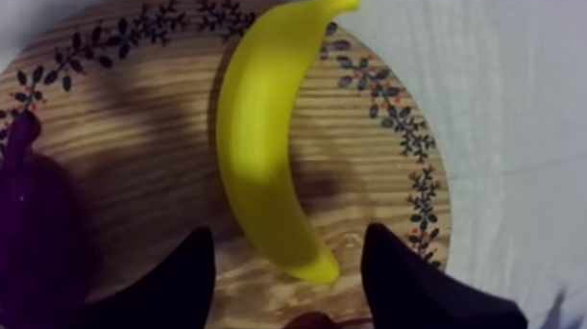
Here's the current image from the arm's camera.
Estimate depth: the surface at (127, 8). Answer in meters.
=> Close to 0.167 m.
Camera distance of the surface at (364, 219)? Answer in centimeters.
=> The surface at (364, 219) sits about 22.8 cm away.
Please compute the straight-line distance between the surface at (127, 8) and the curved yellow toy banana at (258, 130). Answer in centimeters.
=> About 9.6 cm, straight-line.
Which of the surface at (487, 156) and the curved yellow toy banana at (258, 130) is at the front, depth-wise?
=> It's the curved yellow toy banana at (258, 130).
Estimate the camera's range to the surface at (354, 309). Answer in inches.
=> It's 9.5 in away.
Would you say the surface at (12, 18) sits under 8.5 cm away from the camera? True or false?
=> false
